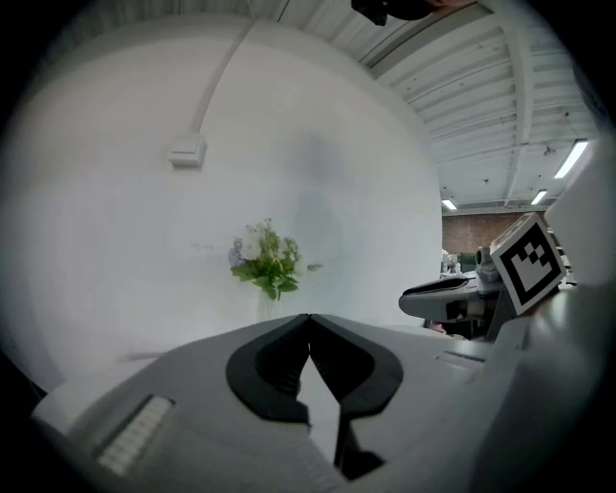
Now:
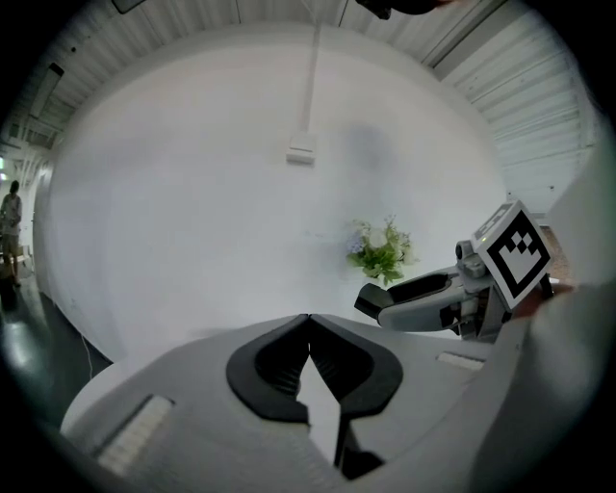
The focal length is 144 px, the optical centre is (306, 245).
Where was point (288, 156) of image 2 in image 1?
[171, 160]
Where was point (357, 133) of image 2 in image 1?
[257, 128]
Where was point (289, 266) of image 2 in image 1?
[181, 284]
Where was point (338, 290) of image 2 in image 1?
[241, 304]
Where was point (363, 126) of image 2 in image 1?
[266, 120]
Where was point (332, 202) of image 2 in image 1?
[221, 208]
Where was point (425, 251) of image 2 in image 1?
[344, 250]
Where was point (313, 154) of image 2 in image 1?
[195, 156]
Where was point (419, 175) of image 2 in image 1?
[332, 170]
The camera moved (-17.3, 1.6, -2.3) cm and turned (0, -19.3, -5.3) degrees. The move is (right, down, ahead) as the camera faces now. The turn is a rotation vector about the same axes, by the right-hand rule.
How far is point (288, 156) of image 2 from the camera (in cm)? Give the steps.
In image 1: (171, 160)
Lens distortion: too large to triangulate
Depth ~ 39.1 cm
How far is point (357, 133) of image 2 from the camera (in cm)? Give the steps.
In image 1: (257, 128)
Lens distortion: too large to triangulate
Depth ~ 43.9 cm
